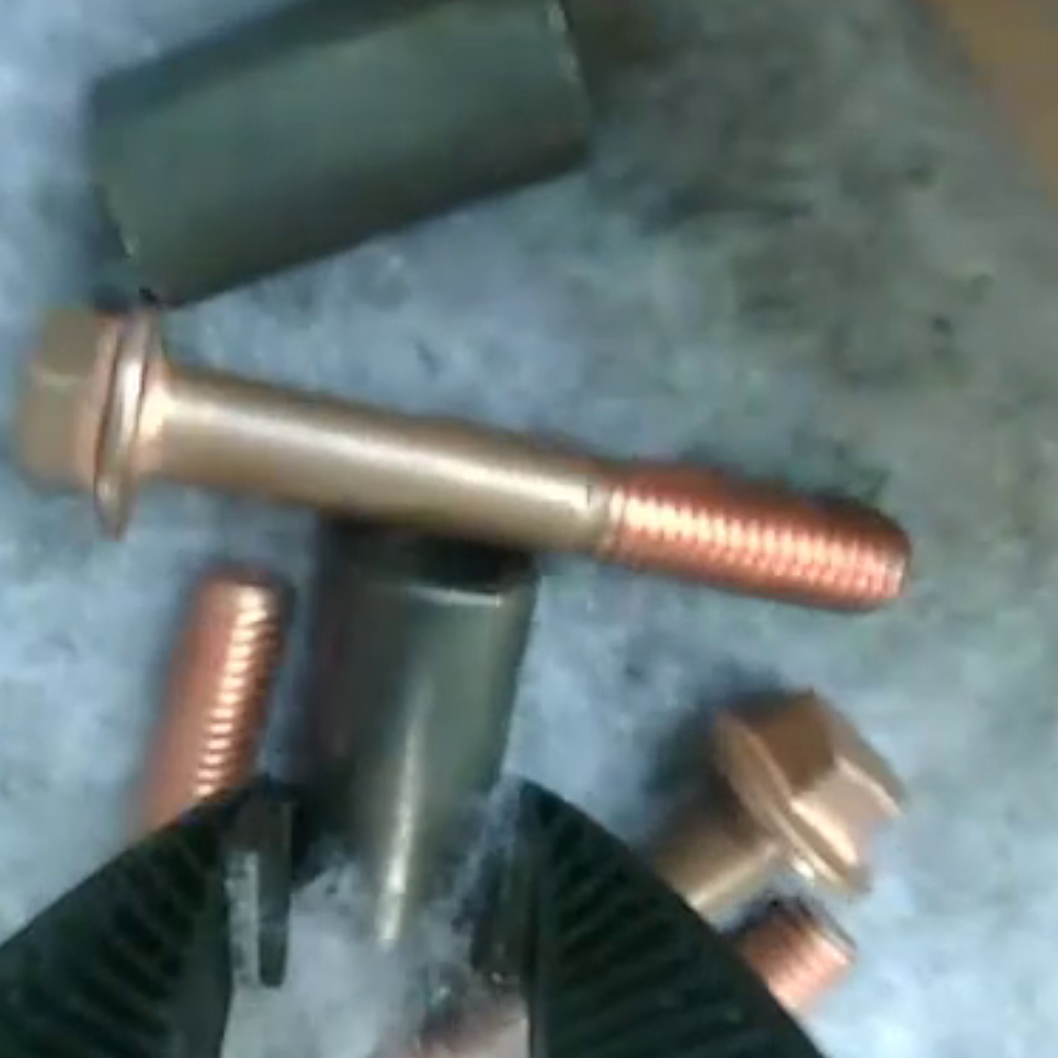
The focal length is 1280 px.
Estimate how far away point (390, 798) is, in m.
0.107
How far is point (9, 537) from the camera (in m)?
0.117
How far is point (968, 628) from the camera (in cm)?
12.0
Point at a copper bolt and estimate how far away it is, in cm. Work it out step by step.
Location: (117, 418)
Opposite edges: (24, 394), (793, 600)
Size in the image = sqrt((793 - 24)**2 + (600 - 394)**2) = 796 px
True size ~ 6.7 cm
Depth = focal length * true size / size in the image = 1280 * 6.7 / 796 = 10.8 cm
